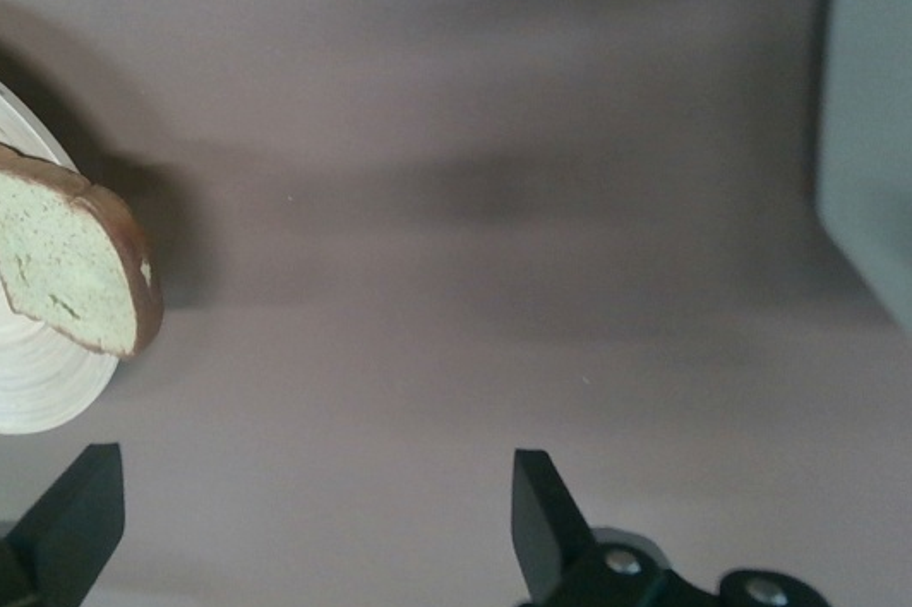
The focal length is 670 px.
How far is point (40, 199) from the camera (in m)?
0.349
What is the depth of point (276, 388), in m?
0.450
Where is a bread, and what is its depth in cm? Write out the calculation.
Position in the image: (64, 254)
Opposite edges: (34, 156), (108, 354)
Apparent size = √((108 − 34)² + (354 − 156)²) = 211 px
Actual size ≈ 11.9 cm
Depth = focal length × actual size ÷ apparent size = 670 × 11.9 ÷ 211 = 37.8 cm
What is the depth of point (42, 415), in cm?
48.3
